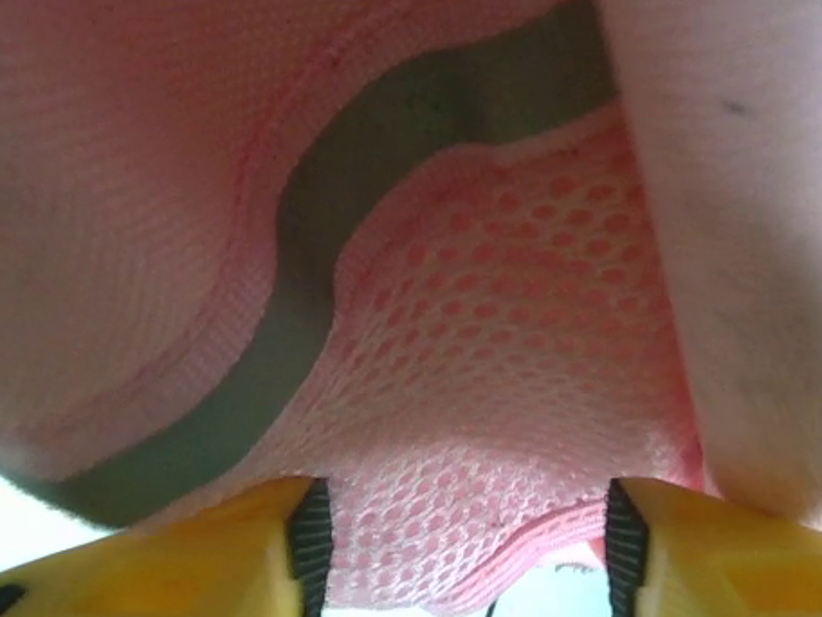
Input: sideways and vertical correction to aim the gripper at the curved grey strip located at column 318, row 231?
Output: Left by 18 mm / up by 37 mm
Input: How far does the hand have to reach forward to get level with the curved grey strip located at column 318, row 231?
Output: Around 8 mm
